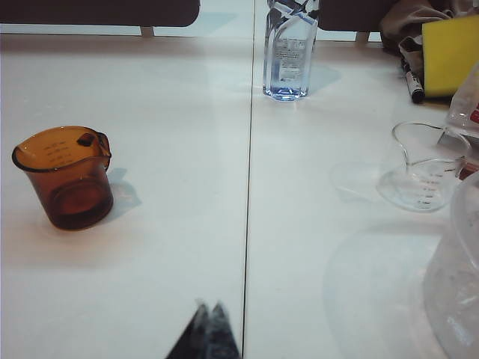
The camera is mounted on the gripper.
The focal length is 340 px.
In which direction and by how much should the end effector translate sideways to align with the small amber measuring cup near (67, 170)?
About 0.113 m to the left.

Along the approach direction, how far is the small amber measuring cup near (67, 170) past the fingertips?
0.136 m from the fingertips.

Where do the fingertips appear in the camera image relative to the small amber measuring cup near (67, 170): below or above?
The fingertips appear below the small amber measuring cup near (67, 170) in the camera image.

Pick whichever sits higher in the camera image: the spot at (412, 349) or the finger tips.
The finger tips are higher in the camera image.

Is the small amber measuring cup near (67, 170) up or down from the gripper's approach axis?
It's down in the gripper's frame.

